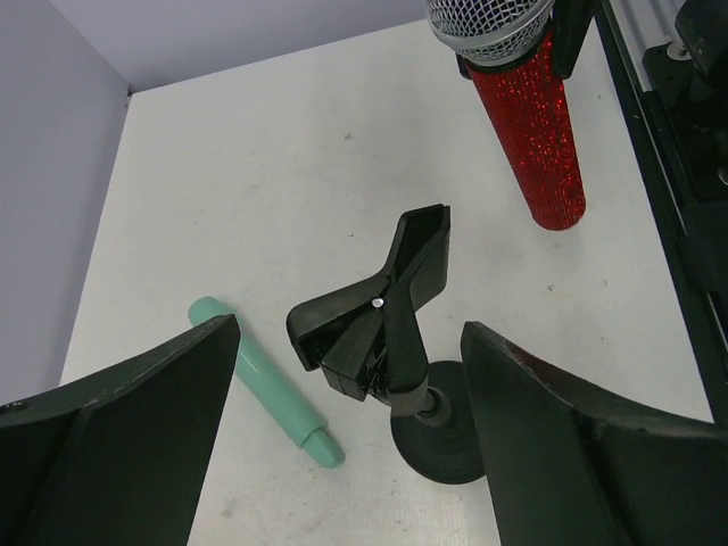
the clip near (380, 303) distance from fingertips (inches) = 0.6
